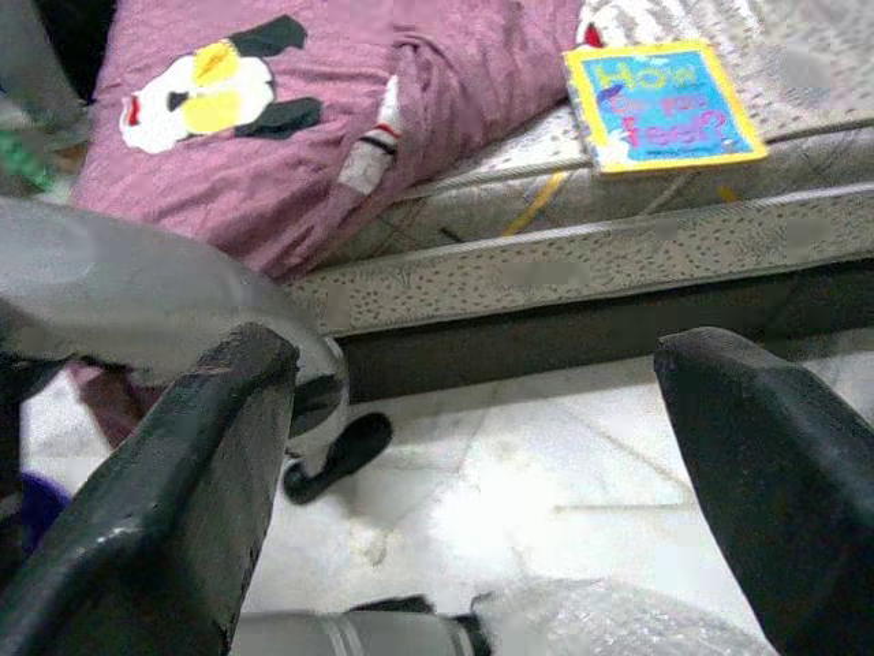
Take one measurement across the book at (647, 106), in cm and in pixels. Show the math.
Physical size: about 16.9 cm
Edge pixels: (576, 113), (739, 99)
Size in pixels = sqrt((739 - 576)^2 + (113 - 99)^2) = 164 px
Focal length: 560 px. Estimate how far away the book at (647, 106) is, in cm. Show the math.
Distance = focal length * physical size / size in pixels = 560 * 16.9 / 164 = 57.7 cm
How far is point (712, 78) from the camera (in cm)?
58.3
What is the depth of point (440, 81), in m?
0.52
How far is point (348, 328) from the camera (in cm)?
70.7
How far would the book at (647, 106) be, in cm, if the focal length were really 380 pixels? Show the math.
Distance = focal length * physical size / size in pixels = 380 * 16.9 / 164 = 39.2 cm
